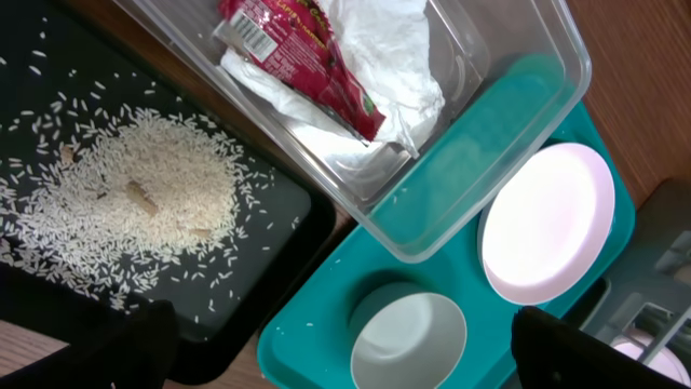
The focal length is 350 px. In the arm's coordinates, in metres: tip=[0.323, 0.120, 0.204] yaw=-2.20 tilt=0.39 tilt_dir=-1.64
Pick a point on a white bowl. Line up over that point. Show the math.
White bowl: pixel (545, 220)
Going straight down, the gripper lands at: (260, 176)
Offset right in the image ≈ 0.311 m
Offset up in the image ≈ -0.068 m
Image right, in the arm's axes = (cos(yaw), sin(yaw)) = (cos(-2.20), sin(-2.20)) = (-0.589, -0.808)
Image up, in the arm's axes = (-sin(yaw), cos(yaw)) = (0.808, -0.589)
Move = offset right * image right + offset up * image up = 0.311 * (-0.589, -0.808) + (-0.068) * (0.808, -0.589) = (-0.238, -0.211) m
Goal = tip + move = (0.323, 0.120) + (-0.238, -0.211) = (0.085, -0.091) m
Distance to move = sqrt((-0.238)^2 + (-0.211)^2) = 0.318 m
Lined up already (within 0.02 m)? 0.318 >= 0.02, so no
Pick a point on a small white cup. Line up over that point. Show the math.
Small white cup: pixel (408, 329)
Going straight down, the gripper lands at: (260, 176)
Offset right in the image ≈ 0.143 m
Offset up in the image ≈ -0.172 m
Image right, in the arm's axes = (cos(yaw), sin(yaw)) = (cos(-2.20), sin(-2.20)) = (-0.589, -0.808)
Image up, in the arm's axes = (-sin(yaw), cos(yaw)) = (0.808, -0.589)
Move = offset right * image right + offset up * image up = 0.143 * (-0.589, -0.808) + (-0.172) * (0.808, -0.589) = (-0.223, -0.014) m
Goal = tip + move = (0.323, 0.120) + (-0.223, -0.014) = (0.100, 0.106) m
Distance to move = sqrt((-0.223)^2 + (-0.014)^2) = 0.223 m
Lined up already (within 0.02 m)? 0.223 >= 0.02, so no
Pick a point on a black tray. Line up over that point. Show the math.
Black tray: pixel (41, 306)
Going straight down, the gripper lands at: (260, 176)
Offset right in the image ≈ -0.163 m
Offset up in the image ≈ -0.087 m
Image right, in the arm's axes = (cos(yaw), sin(yaw)) = (cos(-2.20), sin(-2.20)) = (-0.589, -0.808)
Image up, in the arm's axes = (-sin(yaw), cos(yaw)) = (0.808, -0.589)
Move = offset right * image right + offset up * image up = -0.163 * (-0.589, -0.808) + (-0.087) * (0.808, -0.589) = (0.026, 0.183) m
Goal = tip + move = (0.323, 0.120) + (0.026, 0.183) = (0.349, 0.303) m
Distance to move = sqrt(0.026^2 + 0.183^2) = 0.185 m
Lined up already (within 0.02 m)? 0.185 >= 0.02, so no
